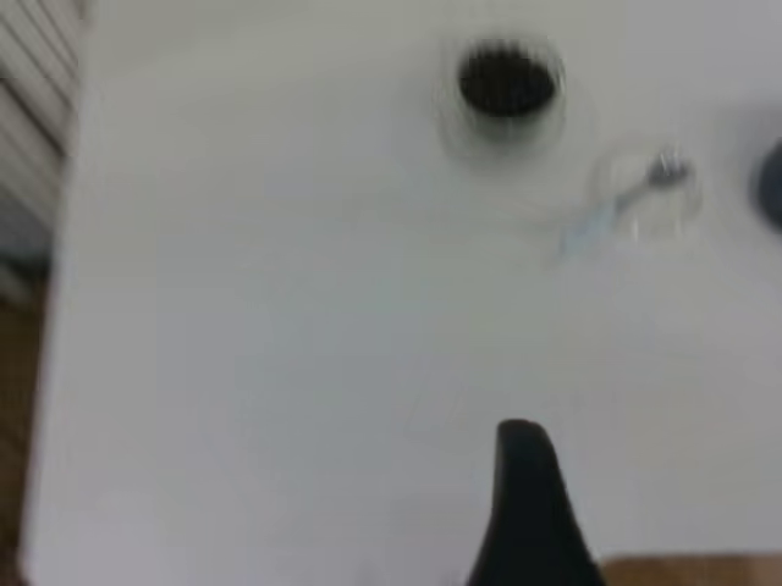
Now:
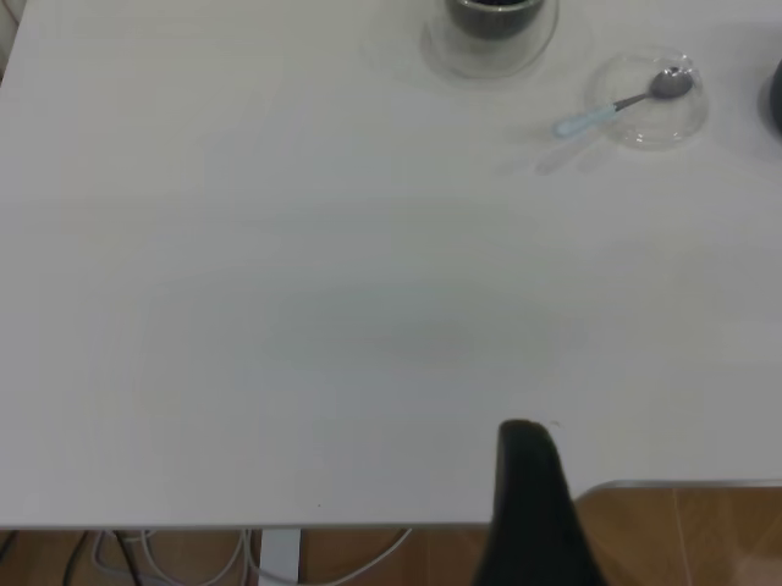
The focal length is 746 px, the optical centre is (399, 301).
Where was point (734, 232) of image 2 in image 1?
[725, 320]
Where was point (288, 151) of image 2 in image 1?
[325, 254]
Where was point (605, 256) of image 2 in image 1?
[609, 347]
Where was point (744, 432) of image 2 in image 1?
[729, 509]
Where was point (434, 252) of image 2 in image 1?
[458, 347]
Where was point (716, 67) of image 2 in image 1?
[712, 153]
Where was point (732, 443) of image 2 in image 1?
[718, 519]
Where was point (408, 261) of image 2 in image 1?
[435, 357]
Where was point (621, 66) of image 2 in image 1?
[623, 155]
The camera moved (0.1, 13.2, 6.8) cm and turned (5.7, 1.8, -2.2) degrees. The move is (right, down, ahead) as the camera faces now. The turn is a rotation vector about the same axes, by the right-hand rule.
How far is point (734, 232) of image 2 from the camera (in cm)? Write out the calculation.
Match in image 1: (725, 320)
Lens distortion: small
With the camera's turn undone = (725, 320) rotated by (-5.7, -1.8, 2.2) degrees = (698, 406)
Shift in y = 406 − 232 = 174 px
Pixels from centre = 406 − 301 = 105 px
Depth = (focal length × move down − pixels from centre × move ahead) ÷ shift = (746 × 13.2 − 105 × 6.8) ÷ 174 = (9847.2 − 714) ÷ 174 = 9133.2 ÷ 174 = 52.5 cm
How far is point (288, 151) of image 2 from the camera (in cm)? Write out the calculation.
Match in image 1: (325, 254)
Lens distortion: small
With the camera's turn undone = (325, 254) rotated by (-5.7, -1.8, 2.2) degrees = (302, 325)
Shift in y = 325 − 151 = 174 px
Pixels from centre = 325 − 301 = 24 px
Depth = (focal length × move down − pixels from centre × move ahead) ÷ shift = (746 × 13.2 − 24 × 6.8) ÷ 174 = (9847.2 − 163.2) ÷ 174 = 9684 ÷ 174 = 55.7 cm
